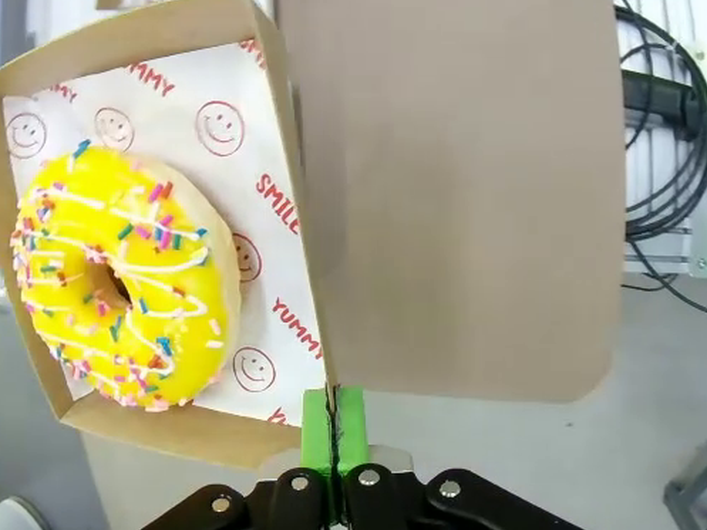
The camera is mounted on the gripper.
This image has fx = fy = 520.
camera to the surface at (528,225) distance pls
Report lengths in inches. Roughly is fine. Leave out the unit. 15
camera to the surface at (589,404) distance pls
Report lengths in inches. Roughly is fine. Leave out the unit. 47
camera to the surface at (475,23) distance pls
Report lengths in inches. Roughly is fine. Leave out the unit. 14
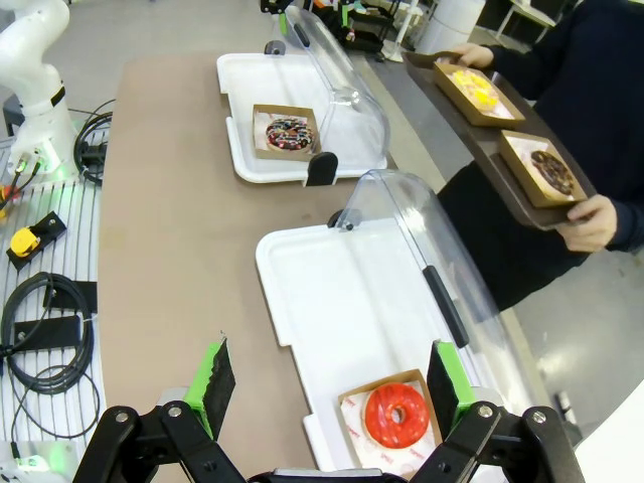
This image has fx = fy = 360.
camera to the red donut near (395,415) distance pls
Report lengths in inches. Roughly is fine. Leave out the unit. 18
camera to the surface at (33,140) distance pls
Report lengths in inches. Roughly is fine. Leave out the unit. 25
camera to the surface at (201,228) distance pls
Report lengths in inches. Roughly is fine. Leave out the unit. 23
